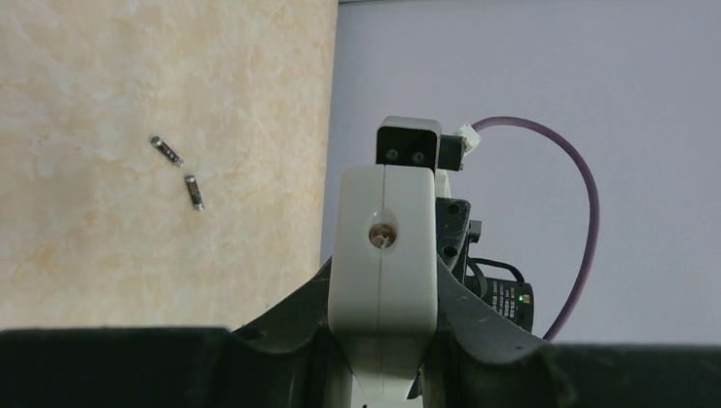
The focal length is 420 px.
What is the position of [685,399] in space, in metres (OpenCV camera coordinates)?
(0.024, 0.014, 0.029)

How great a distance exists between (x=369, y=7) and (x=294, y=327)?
96.6 centimetres

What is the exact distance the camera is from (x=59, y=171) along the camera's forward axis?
351 mm

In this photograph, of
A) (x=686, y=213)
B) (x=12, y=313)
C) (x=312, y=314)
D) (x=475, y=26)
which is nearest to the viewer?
(x=312, y=314)

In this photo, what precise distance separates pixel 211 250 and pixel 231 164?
11.6cm

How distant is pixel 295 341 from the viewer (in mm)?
69

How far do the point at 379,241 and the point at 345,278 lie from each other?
0.035 ft

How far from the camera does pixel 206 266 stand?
1.742ft

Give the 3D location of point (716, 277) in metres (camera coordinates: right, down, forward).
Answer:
(0.634, 0.130, 0.704)

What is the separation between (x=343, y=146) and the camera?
90.9 centimetres

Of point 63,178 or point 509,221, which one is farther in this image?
point 509,221

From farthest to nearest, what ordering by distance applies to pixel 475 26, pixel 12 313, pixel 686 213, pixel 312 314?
pixel 475 26 → pixel 686 213 → pixel 12 313 → pixel 312 314

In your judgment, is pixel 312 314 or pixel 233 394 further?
pixel 312 314

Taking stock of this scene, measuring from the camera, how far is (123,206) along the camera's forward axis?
0.41 meters

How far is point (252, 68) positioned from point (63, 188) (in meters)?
0.32

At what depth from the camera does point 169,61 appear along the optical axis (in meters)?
0.45

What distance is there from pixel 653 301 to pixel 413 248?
2.796 ft

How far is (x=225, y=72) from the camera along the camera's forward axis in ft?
1.78

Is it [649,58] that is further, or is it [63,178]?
[649,58]

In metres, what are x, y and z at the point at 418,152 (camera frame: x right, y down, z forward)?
(0.040, -0.035, 0.281)

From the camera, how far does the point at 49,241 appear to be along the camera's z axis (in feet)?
1.14

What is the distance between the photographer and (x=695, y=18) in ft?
2.41

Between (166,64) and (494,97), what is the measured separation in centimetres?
61.6
